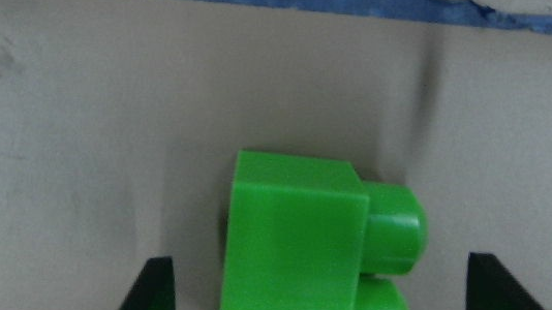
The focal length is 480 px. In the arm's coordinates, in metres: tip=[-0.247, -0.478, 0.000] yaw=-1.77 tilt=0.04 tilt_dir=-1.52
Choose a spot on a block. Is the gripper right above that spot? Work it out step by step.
Block: at (301, 249)
Going straight down, the gripper lands at: (317, 266)
Error right in the picture ≈ -0.007 m
Error up in the picture ≈ 0.018 m
Picture right, in the arm's axes = (cos(yaw), sin(yaw)) = (cos(-1.77), sin(-1.77)) = (-0.198, -0.980)
Picture up, in the arm's axes = (-sin(yaw), cos(yaw)) = (0.980, -0.198)
Move = error right * picture right + error up * picture up = -0.007 * (-0.198, -0.980) + 0.018 * (0.980, -0.198) = (0.019, 0.003) m
New position = tip + move = (-0.247, -0.478) + (0.019, 0.003) = (-0.228, -0.475) m
Length of the move = sqrt(0.019^2 + 0.003^2) = 0.019 m
Lined up (within 0.02 m)? 0.019 < 0.02, so yes
